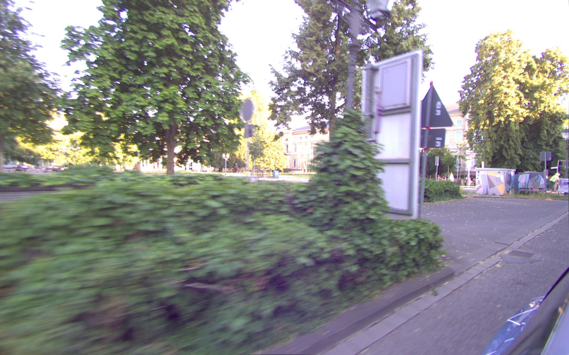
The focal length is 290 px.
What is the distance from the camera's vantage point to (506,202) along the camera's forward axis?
14923 mm

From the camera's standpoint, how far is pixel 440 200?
47.0 ft

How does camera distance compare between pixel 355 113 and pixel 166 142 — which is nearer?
pixel 355 113

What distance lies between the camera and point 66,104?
13.6 m

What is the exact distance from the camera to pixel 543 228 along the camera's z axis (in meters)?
8.29

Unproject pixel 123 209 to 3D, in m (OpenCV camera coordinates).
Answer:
(-1.30, 0.28, 2.43)

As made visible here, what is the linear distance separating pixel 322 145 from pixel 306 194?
2.12 feet

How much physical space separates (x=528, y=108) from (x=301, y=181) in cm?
4563

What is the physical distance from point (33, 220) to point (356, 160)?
3.03m

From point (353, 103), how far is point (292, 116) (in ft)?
38.8

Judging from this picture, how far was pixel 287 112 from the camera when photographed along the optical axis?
15549 mm

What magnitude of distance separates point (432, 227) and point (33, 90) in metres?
15.3

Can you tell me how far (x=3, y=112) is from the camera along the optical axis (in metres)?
11.5

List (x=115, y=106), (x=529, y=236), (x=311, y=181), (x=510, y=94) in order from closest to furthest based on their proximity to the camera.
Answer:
(x=311, y=181) < (x=529, y=236) < (x=115, y=106) < (x=510, y=94)

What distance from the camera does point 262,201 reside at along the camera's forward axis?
3.47 meters

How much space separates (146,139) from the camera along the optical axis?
16845 millimetres

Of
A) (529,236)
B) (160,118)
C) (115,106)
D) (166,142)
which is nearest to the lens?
(529,236)

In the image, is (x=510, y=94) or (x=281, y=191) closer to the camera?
(x=281, y=191)

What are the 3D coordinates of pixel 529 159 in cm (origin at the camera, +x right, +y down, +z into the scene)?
(3395, -190, 4017)

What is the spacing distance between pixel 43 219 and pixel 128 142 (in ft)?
48.3

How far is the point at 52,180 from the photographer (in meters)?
5.17

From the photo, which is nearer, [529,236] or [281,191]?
[281,191]

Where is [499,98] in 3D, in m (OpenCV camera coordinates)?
(28.53, -9.55, 38.35)
